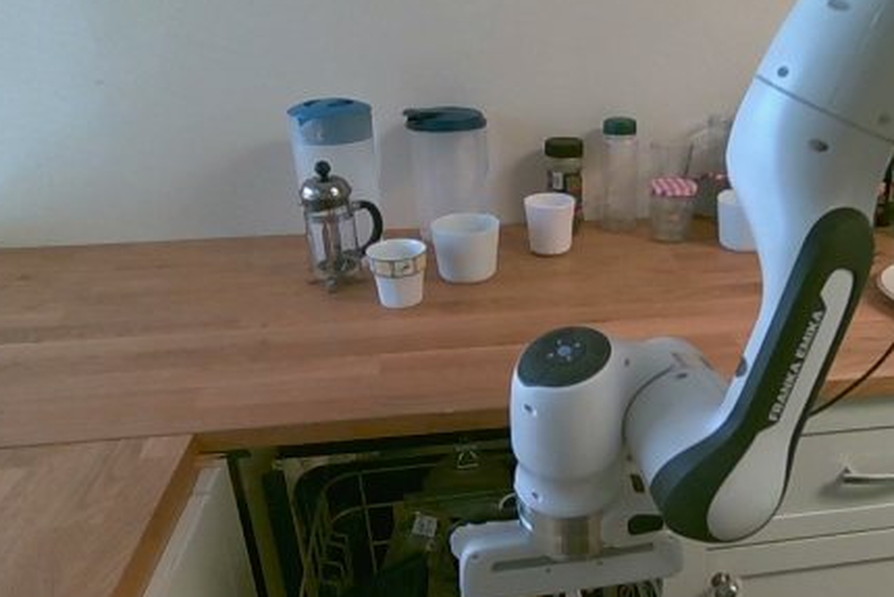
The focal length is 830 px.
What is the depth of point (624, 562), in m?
0.729
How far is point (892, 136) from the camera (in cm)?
54.3
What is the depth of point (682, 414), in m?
0.610
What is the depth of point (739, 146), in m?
0.579
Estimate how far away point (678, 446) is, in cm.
59.4
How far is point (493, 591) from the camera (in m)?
0.725
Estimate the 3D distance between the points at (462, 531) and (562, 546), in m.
0.089
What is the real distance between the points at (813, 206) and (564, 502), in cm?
29.0
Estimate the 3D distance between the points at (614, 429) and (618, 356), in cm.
5.6
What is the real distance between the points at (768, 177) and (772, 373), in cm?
13.1
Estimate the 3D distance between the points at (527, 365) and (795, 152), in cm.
24.2
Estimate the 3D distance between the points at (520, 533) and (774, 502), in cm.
22.2
